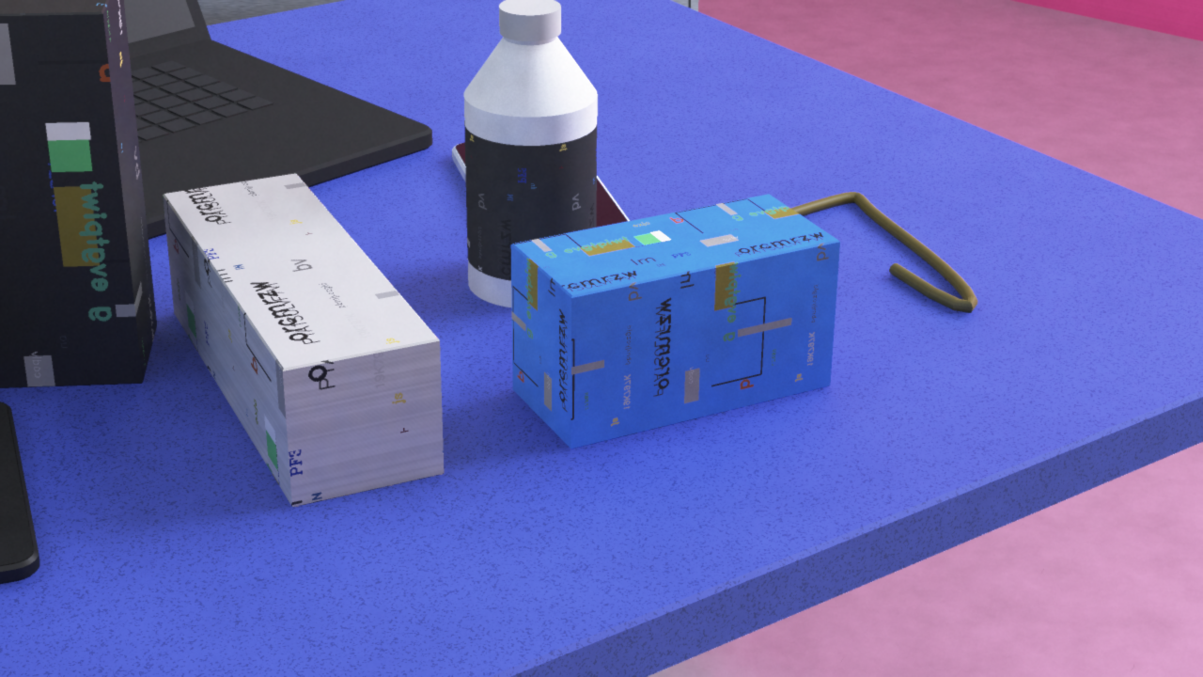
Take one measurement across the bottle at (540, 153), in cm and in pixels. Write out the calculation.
Physical size: about 6.4 cm
Edges: (465, 153), (596, 153)
Size in pixels = 596 - 465 = 131 px
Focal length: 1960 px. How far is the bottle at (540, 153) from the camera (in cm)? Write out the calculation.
Distance from the camera = focal length * physical size / size in pixels = 1960 * 6.4 / 131 = 95.8 cm
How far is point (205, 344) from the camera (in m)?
0.92
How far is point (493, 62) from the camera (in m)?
0.95
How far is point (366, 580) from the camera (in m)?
0.77
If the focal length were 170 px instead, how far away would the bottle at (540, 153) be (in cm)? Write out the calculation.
Distance from the camera = focal length * physical size / size in pixels = 170 * 6.4 / 131 = 8.3 cm
